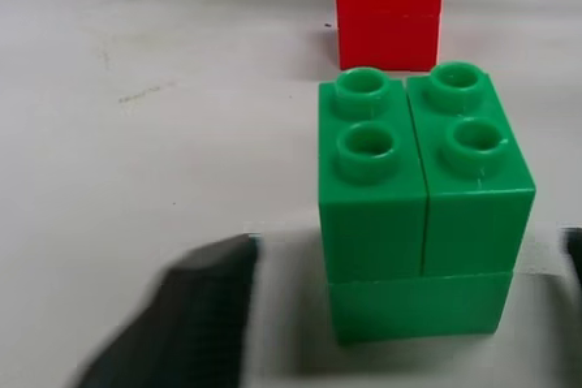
**Question:** Give me the range from the camera to the green cube seen at (x=479, y=182).
**Answer:** approximately 79 mm

**Question:** How wide is the green cube seen at (x=479, y=182) from the gripper's point of view?
**Answer:** approximately 17 mm

